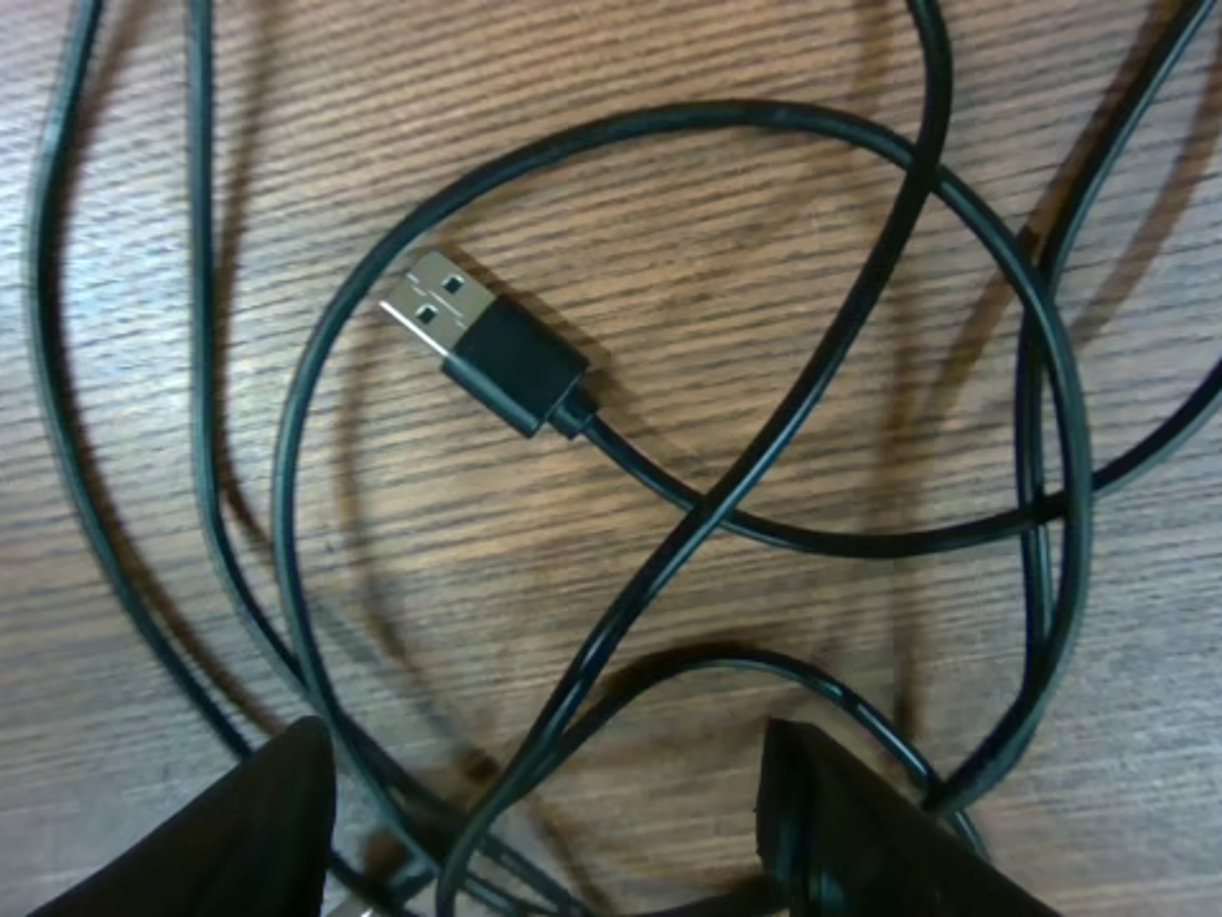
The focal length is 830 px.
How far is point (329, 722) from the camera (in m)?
0.141
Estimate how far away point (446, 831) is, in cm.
14.8
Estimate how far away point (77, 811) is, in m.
0.155
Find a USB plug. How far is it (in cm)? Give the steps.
Position in the image: (512, 365)
Edge pixels: (406, 278), (587, 423)
Apparent span = √((587 − 406)² + (423 − 278)²) = 232 px
True span ≈ 3.6 cm
Distance = focal length × true span / apparent span = 830 × 3.6 / 232 = 12.9 cm
